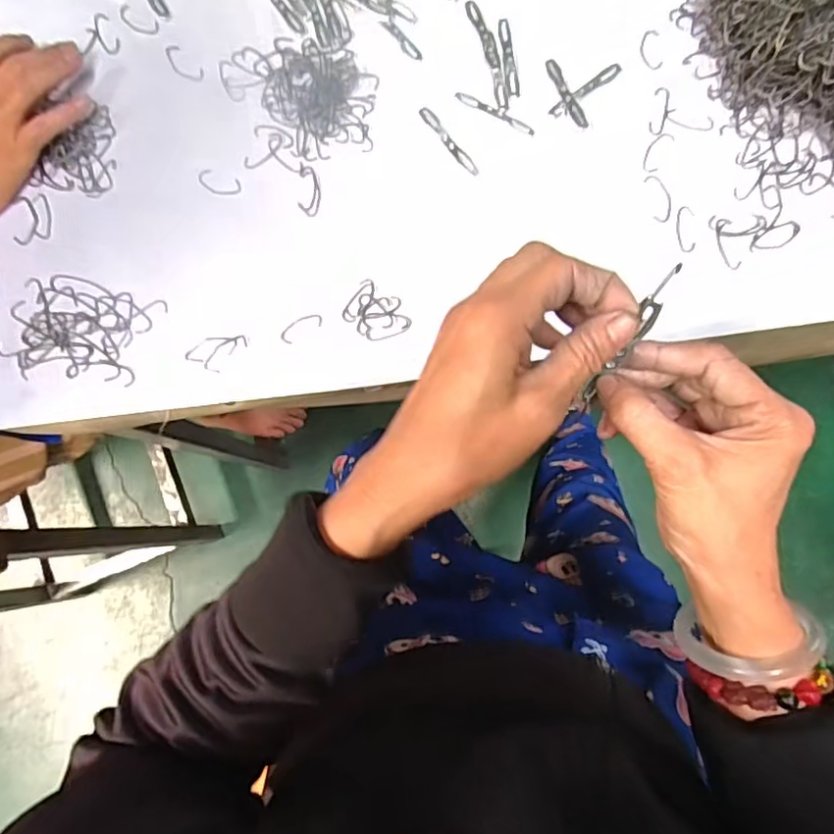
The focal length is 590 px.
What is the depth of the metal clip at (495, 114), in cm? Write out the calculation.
Opposite edges: (455, 94), (535, 132)
Physical size ≈ 6.9 cm
Apparent size = √((535 - 455)² + (132 - 94)²) = 89 px
Depth = focal length × physical size / apparent size = 590 × 6.9 / 89 = 45.7 cm
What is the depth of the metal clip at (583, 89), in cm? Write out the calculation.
Opposite edges: (547, 70), (621, 70)
Physical size ≈ 5.8 cm
Apparent size = 621 - 547 = 74 px
Depth = focal length × physical size / apparent size = 590 × 5.8 / 74 = 46.2 cm
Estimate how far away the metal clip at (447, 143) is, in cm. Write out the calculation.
Opposite edges: (421, 108), (476, 175)
Physical size ≈ 6.7 cm
Apparent size = √((476 - 421)² + (175 - 108)²) = 87 px
Depth = focal length × physical size / apparent size = 590 × 6.7 / 87 = 45.4 cm
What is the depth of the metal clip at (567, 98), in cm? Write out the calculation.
Opposite edges: (554, 61), (577, 126)
Physical size ≈ 5.4 cm
Apparent size = √((577 - 554)² + (126 - 61)²) = 69 px
Depth = focal length × physical size / apparent size = 590 × 5.4 / 69 = 46.2 cm
